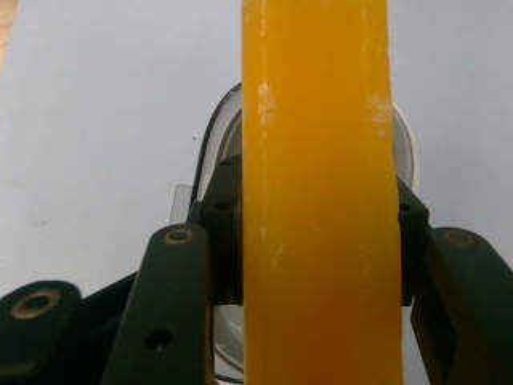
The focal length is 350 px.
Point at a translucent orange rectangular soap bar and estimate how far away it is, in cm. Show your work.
Pixel: (321, 246)
Opposite edges: (244, 193), (396, 191)
Apparent size = sqrt((396 - 244)**2 + (193 - 191)**2) = 152 px
Real size ~ 3.4 cm
Depth = focal length * real size / apparent size = 350 * 3.4 / 152 = 7.8 cm
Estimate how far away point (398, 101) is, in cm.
19.1
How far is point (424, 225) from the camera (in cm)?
8.1
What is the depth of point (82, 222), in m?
0.20
